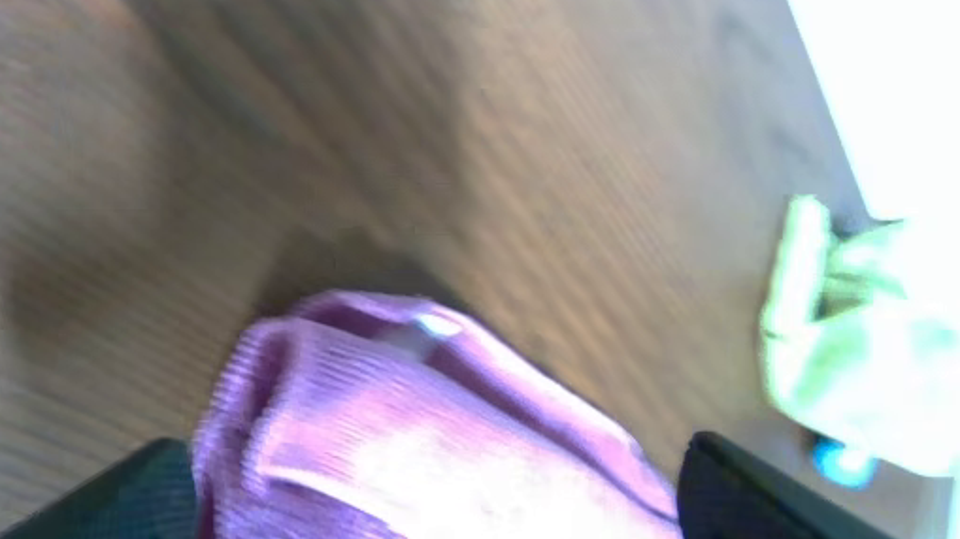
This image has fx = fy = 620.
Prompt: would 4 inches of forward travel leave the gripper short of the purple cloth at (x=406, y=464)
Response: No.

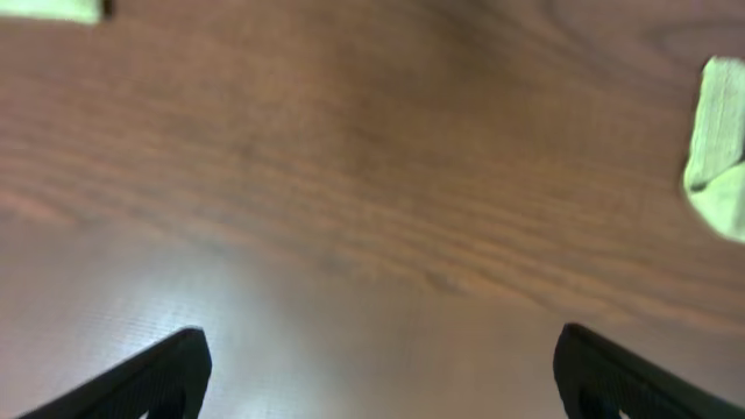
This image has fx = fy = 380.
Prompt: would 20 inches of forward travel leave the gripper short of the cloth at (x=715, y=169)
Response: No.

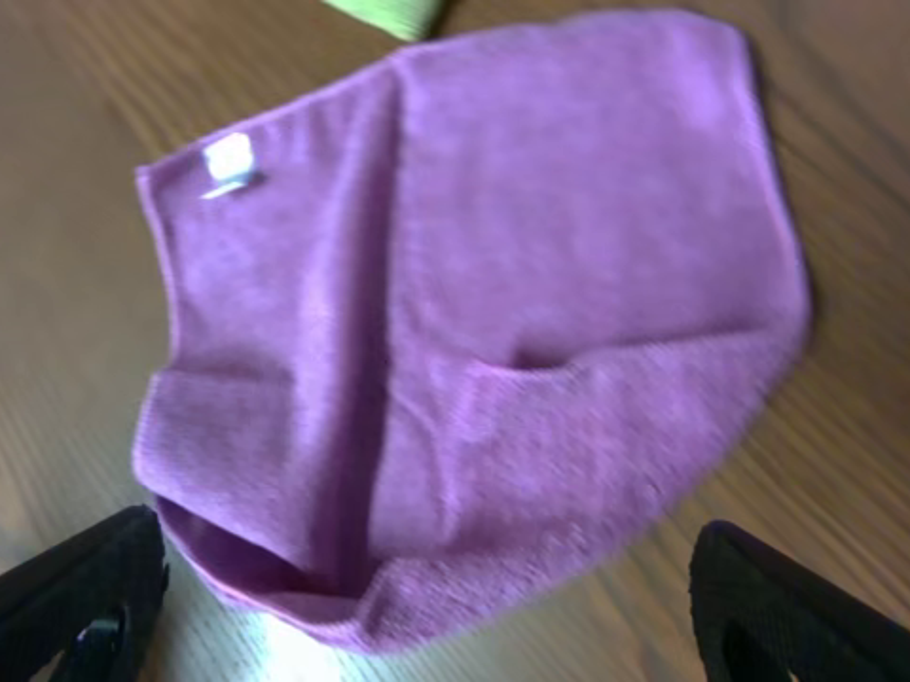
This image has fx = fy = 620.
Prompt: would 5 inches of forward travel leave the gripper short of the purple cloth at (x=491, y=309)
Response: Yes.

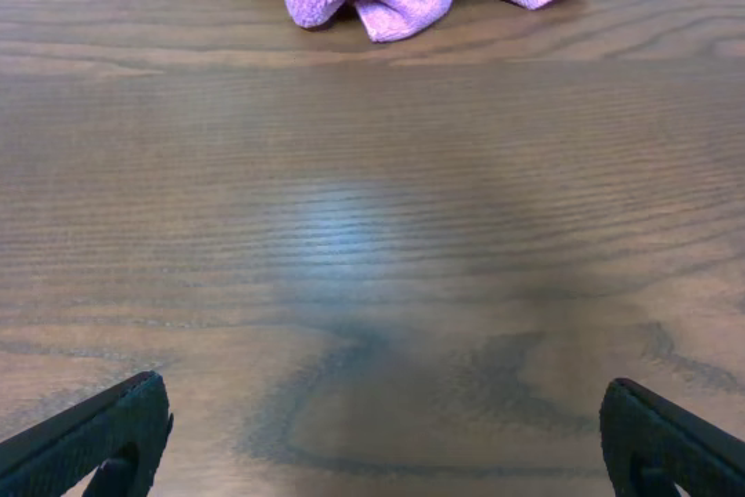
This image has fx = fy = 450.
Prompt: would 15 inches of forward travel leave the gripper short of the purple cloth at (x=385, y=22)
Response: No.

